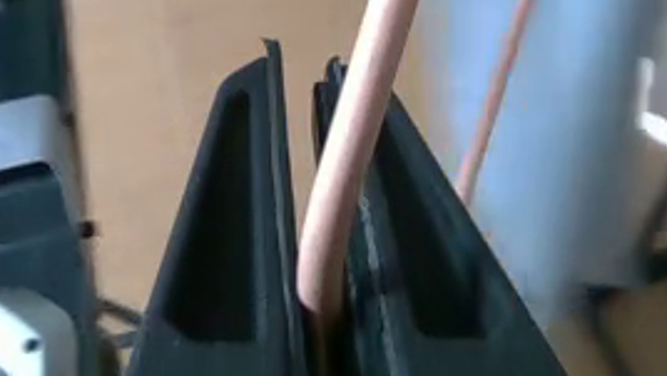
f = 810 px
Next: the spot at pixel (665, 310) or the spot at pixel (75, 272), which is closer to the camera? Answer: The spot at pixel (75, 272).
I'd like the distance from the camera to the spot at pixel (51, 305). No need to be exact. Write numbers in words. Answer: Forty-one centimetres.
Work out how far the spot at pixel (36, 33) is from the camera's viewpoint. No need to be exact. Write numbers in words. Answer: Forty-nine centimetres.
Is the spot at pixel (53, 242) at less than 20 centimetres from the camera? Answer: No.
